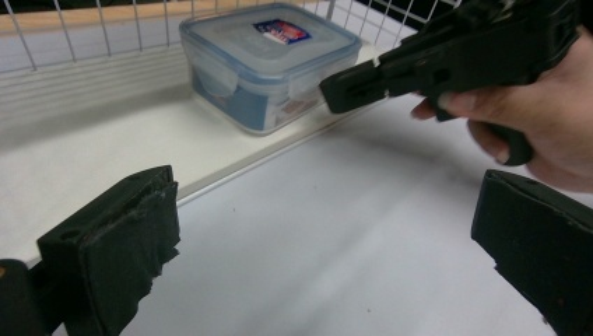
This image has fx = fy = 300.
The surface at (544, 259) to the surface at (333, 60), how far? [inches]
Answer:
7.1 in.
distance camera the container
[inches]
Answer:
7.7 in.
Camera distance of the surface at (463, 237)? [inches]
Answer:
8.2 in.
